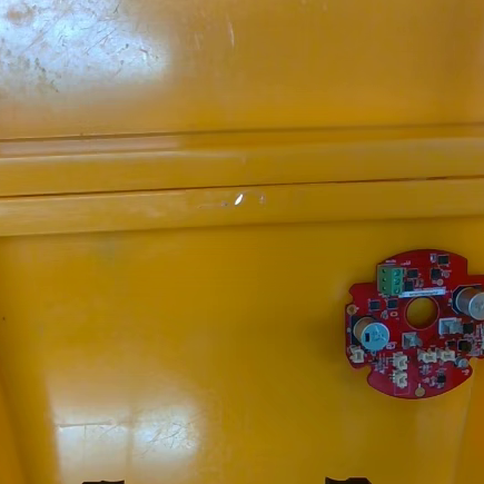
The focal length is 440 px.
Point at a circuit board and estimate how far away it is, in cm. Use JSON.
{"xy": [383, 326], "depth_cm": 23.9}
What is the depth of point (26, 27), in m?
0.204
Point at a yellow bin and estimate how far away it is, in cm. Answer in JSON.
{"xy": [173, 210], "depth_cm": 17.4}
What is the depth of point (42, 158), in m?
0.167
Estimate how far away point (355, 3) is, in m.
0.208
